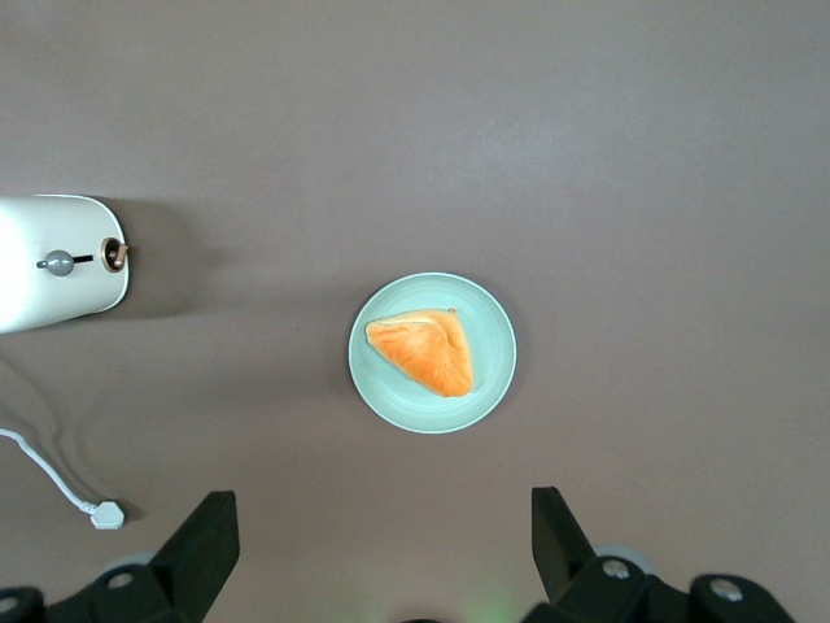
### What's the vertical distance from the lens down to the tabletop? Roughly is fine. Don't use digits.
five hundred ninety-eight millimetres

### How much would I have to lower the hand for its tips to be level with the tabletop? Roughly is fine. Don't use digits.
four hundred fifty-six millimetres

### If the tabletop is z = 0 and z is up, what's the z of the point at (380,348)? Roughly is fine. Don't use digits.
thirty-four millimetres

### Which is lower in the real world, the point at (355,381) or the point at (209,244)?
the point at (209,244)

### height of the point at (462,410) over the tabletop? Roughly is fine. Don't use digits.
sixteen millimetres

